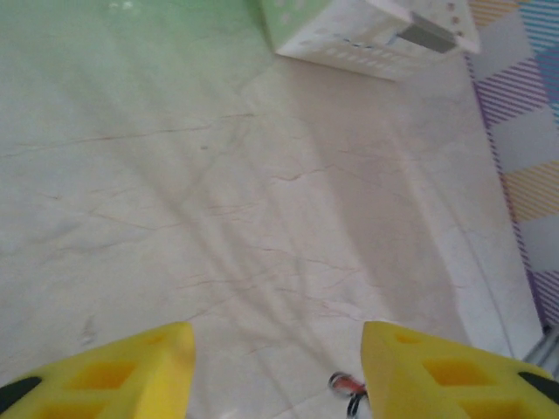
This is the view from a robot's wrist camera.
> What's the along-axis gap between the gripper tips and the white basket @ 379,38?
Roughly 0.220 m.
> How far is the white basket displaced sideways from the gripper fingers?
Just about 0.079 m right.
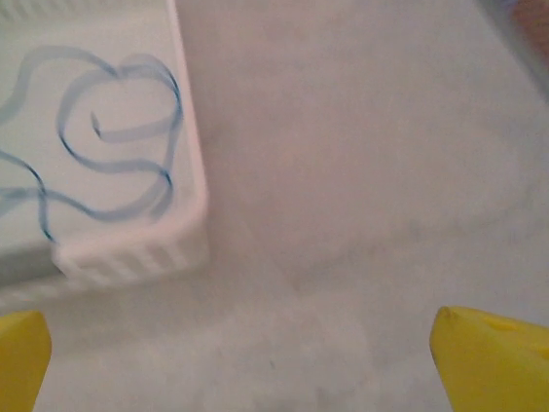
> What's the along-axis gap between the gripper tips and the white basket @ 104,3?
Roughly 0.323 m.
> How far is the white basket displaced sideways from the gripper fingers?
Just about 0.122 m left.
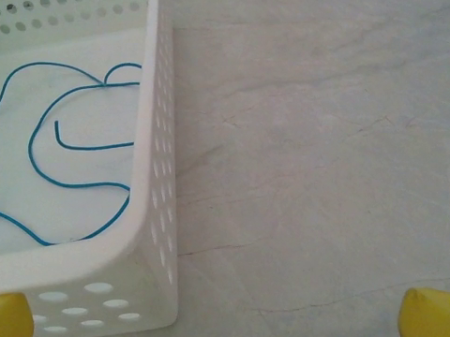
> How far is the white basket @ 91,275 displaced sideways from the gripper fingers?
Just about 0.029 m left.
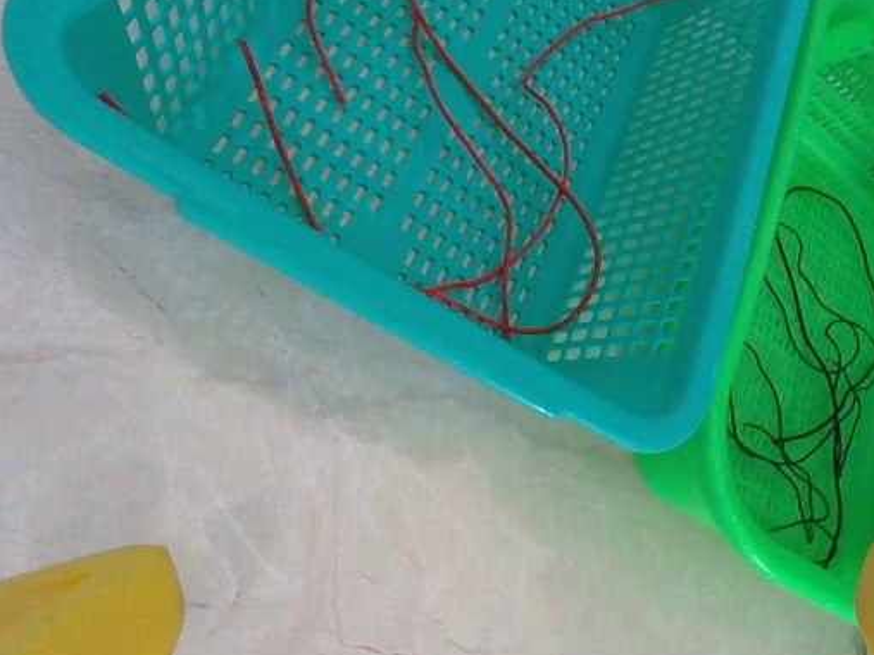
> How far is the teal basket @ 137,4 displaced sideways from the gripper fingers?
Just about 0.122 m left.
